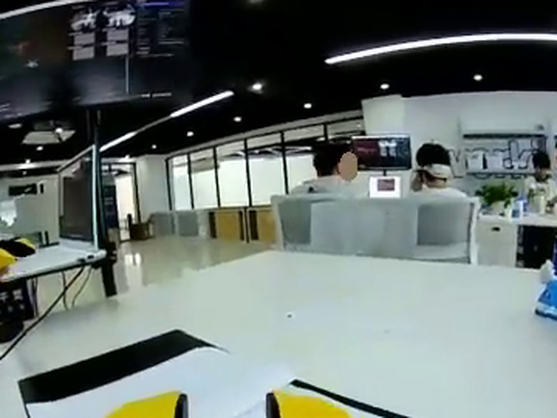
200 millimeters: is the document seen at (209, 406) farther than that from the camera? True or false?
true
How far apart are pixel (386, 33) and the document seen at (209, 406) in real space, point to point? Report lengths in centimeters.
399.8 centimeters
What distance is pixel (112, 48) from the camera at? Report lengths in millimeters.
696 millimeters
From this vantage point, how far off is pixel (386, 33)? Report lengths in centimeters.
329.0 centimeters
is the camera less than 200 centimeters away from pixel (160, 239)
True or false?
false
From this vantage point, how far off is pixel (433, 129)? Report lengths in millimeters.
4567 millimeters
